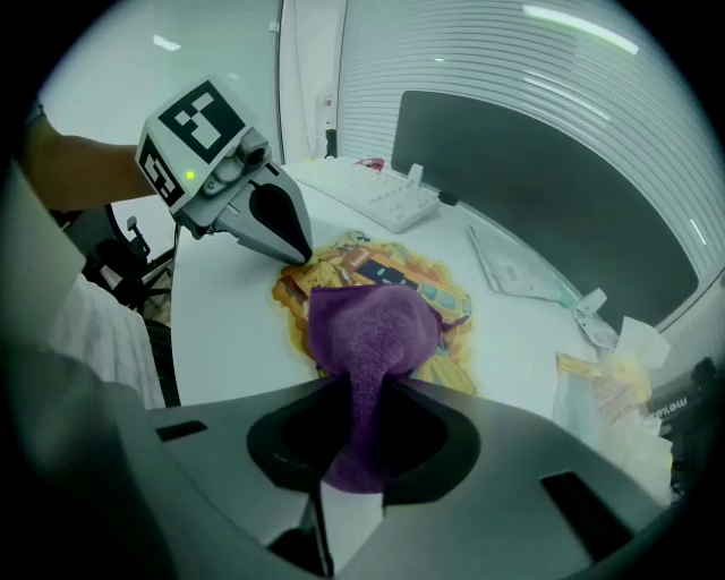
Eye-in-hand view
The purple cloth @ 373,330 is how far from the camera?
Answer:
Estimated at 4.7in.
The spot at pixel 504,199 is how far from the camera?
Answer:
Estimated at 11.3in.
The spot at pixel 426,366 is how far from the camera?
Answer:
Estimated at 5.4in.
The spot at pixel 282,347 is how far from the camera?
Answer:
Estimated at 5.4in.
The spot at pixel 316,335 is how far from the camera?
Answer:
Estimated at 5.4in.
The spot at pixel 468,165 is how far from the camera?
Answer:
Estimated at 12.2in.
